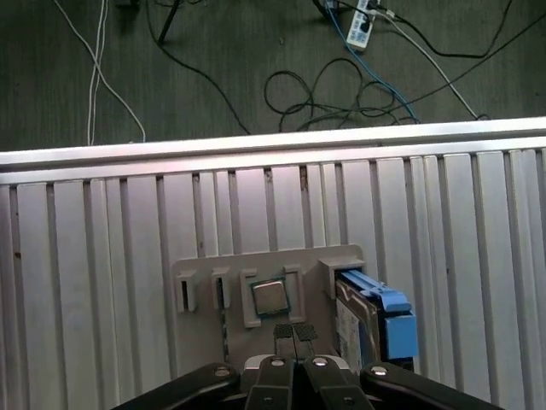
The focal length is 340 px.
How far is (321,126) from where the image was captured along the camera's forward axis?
1240 mm

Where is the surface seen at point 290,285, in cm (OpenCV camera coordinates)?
(2.1, 8.2, 36.1)

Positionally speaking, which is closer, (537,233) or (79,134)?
(537,233)

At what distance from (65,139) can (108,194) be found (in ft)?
3.364

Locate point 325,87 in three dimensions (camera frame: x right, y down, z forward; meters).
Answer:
(0.201, -0.447, 1.245)

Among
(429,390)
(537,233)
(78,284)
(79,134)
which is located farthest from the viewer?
(79,134)

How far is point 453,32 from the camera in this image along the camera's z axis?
127.7 centimetres

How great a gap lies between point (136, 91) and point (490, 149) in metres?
1.166

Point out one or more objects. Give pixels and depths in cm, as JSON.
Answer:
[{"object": "disk", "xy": [375, 319], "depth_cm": 22.7}, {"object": "chip", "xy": [270, 297], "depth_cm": 35.5}, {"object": "power strip", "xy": [363, 25], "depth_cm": 122.9}, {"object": "fixture", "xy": [201, 266], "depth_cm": 36.7}]

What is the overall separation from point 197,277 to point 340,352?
167 mm

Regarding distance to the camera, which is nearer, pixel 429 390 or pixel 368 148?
pixel 429 390

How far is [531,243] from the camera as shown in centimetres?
39.2

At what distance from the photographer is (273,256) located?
1.209 ft

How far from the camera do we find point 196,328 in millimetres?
365

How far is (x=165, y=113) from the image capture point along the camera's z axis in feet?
3.991

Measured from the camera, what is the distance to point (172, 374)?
1.208 feet

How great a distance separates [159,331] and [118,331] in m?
0.045

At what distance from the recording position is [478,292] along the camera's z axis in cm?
38.6
